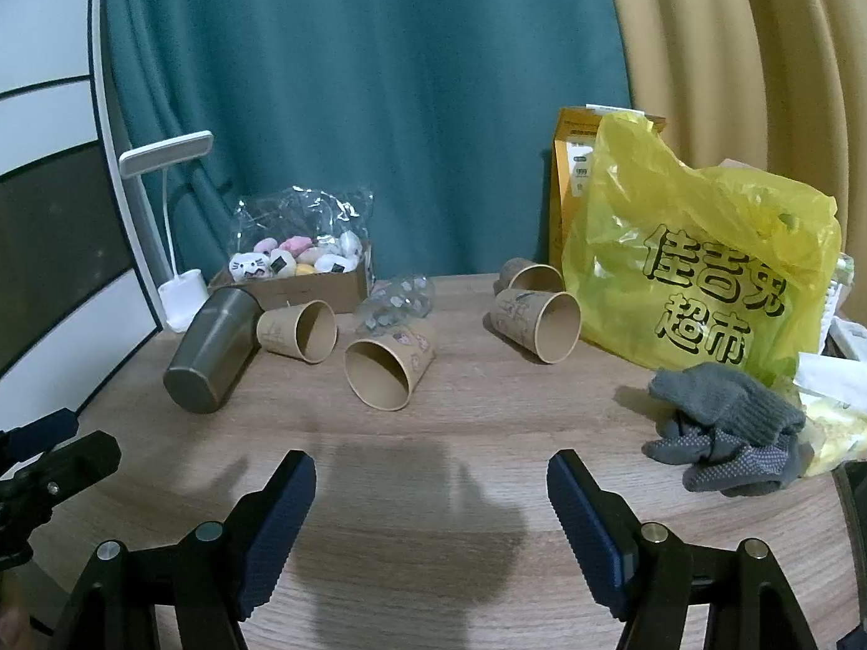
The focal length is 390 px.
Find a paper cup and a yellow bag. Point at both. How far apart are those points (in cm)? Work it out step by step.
Paper cup: at (406, 358), depth: about 33.4 cm
Yellow bag: at (684, 268), depth: about 32.3 cm
Offset across the image: about 29.2 cm
Depth offset = 33.4 - 32.3 = 1.1 cm
Distance = sqrt(offset across the image^2 + depth offset^2) = sqrt(29.2^2 + 1.1^2) = 29.2 cm
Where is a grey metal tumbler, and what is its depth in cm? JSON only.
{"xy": [216, 347], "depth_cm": 37.3}
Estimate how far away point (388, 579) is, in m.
0.216
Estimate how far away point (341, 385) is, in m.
0.397
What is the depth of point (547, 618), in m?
0.180
